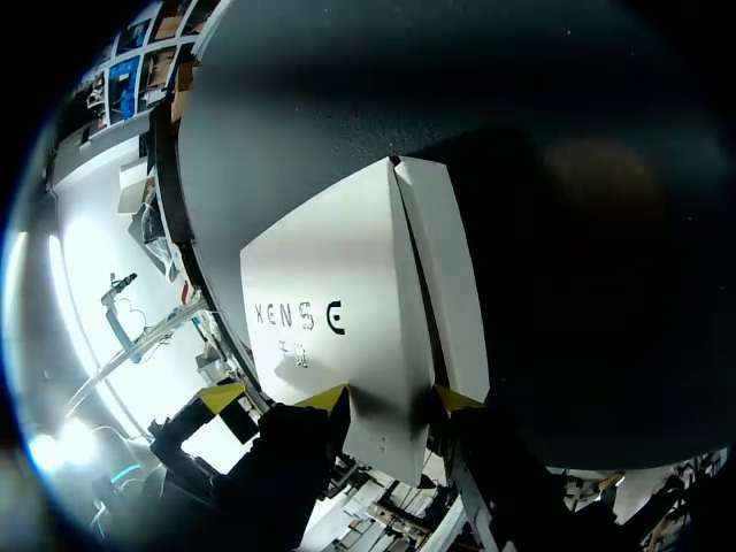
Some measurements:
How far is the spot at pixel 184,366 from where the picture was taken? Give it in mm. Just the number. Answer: 2189
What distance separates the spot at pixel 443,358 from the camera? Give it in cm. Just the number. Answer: 9.9
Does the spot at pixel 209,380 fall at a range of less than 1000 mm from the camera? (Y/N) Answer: N
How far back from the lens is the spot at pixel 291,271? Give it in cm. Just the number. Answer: 12.8
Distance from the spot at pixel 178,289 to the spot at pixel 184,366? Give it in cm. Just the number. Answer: 98.8
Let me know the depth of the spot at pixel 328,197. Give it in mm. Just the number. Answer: 99
